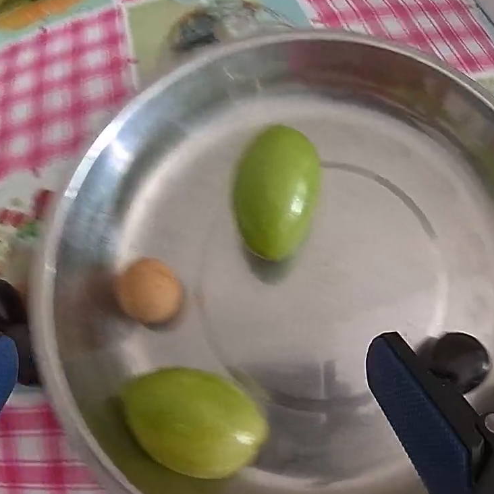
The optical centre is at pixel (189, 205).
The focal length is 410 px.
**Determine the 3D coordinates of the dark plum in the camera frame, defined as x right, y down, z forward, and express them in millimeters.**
(103, 55, 126)

